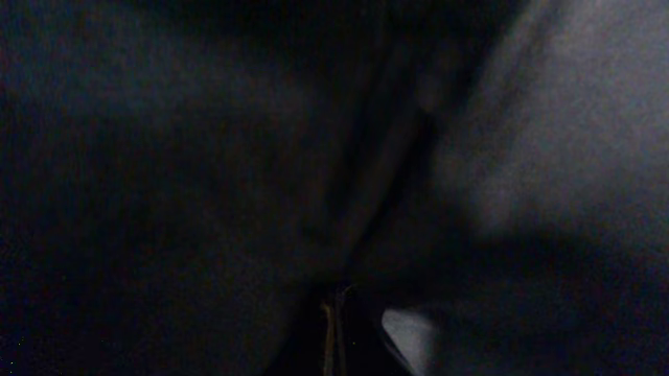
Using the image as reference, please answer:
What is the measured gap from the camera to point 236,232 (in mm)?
133

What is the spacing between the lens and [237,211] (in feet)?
0.435

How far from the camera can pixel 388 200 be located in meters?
0.133

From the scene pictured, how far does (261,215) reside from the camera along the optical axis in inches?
5.27

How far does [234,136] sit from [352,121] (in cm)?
4.6

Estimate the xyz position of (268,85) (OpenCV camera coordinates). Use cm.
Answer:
(-2.4, -3.9, 13.0)

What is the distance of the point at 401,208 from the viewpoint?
0.134 meters

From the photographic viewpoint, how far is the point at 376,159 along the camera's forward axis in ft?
0.433

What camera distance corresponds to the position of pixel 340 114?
0.131m

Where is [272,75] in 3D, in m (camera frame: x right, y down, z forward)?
(-0.023, -0.042, 0.129)

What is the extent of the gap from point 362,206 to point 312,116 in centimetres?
4.0

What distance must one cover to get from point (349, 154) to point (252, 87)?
45mm

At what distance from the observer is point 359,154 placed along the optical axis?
0.435ft

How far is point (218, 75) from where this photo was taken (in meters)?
0.128

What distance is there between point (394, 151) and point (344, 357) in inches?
3.40

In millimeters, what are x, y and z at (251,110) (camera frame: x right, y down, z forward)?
(-31, -29, 130)
